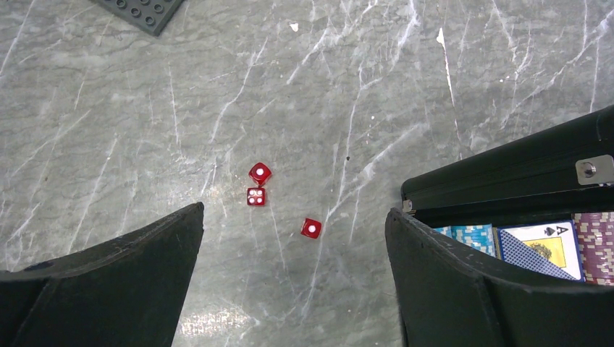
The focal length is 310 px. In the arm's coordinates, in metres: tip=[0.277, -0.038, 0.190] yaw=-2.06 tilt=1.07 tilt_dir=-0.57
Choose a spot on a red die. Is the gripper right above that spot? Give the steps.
Red die: pixel (312, 225)
Where the gripper would land: (277, 221)
Error right in the image ≈ 0.034 m
Error up in the image ≈ -0.004 m
Image right, in the arm's axes = (cos(yaw), sin(yaw)) = (cos(-2.06), sin(-2.06)) = (-0.470, -0.883)
Image up, in the arm's axes = (-sin(yaw), cos(yaw)) = (0.883, -0.470)
Move = error right × image right + error up × image up = 0.034 × (-0.470, -0.883) + (-0.004) × (0.883, -0.470) = (-0.020, -0.028) m
Target = tip + move = (0.277, -0.038) + (-0.020, -0.028) = (0.257, -0.066) m
Distance to move = √((-0.020)² + (-0.028)²) = 0.034 m
Lined up (within 0.02 m)? 0.034 ≥ 0.02, so no
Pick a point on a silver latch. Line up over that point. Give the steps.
Silver latch: pixel (594, 168)
Where the gripper would land: (277, 221)
Error right in the image ≈ 0.113 m
Error up in the image ≈ 0.016 m
Image right, in the arm's axes = (cos(yaw), sin(yaw)) = (cos(-2.06), sin(-2.06)) = (-0.470, -0.883)
Image up, in the arm's axes = (-sin(yaw), cos(yaw)) = (0.883, -0.470)
Move = error right × image right + error up × image up = 0.113 × (-0.470, -0.883) + 0.016 × (0.883, -0.470) = (-0.039, -0.107) m
Target = tip + move = (0.277, -0.038) + (-0.039, -0.107) = (0.238, -0.145) m
Distance to move = √((-0.039)² + (-0.107)²) = 0.114 m
Lined up to begin with (within 0.02 m)? 0.114 ≥ 0.02, so no
